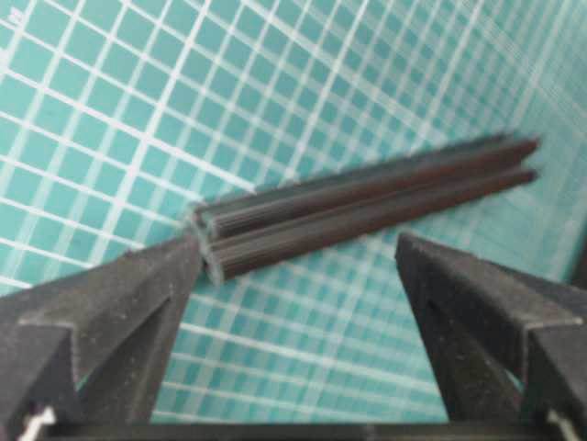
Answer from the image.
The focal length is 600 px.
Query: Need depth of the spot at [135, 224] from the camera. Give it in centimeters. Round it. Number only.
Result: 17
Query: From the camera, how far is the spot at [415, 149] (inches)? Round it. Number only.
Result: 9
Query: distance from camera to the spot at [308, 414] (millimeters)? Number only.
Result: 226
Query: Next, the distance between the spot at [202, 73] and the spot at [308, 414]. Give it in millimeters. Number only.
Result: 133
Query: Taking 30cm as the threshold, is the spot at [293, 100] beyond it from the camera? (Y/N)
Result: N.
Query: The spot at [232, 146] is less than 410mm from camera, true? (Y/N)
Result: Y.
